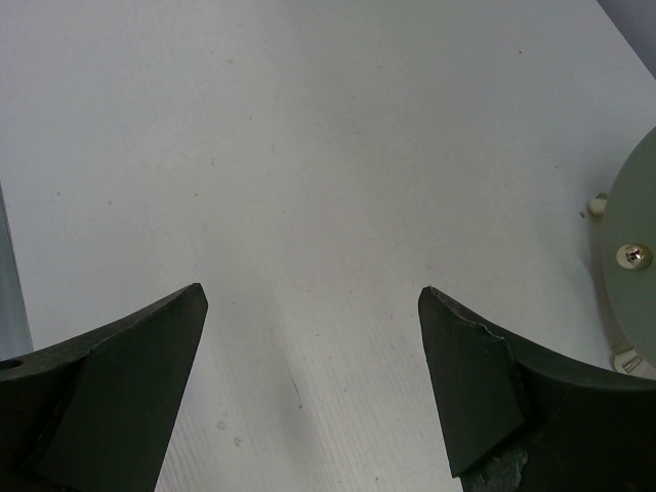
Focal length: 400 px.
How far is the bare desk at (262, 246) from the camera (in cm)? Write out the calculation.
True size ≈ 49.0 cm
Edge pixels: (14, 246), (590, 246)
Apparent size = 590 - 14 = 576 px
Depth = focal length × true size / apparent size = 400 × 49.0 / 576 = 34.0 cm
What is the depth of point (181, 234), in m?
0.31
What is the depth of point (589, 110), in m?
0.45
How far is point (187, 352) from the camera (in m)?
0.13
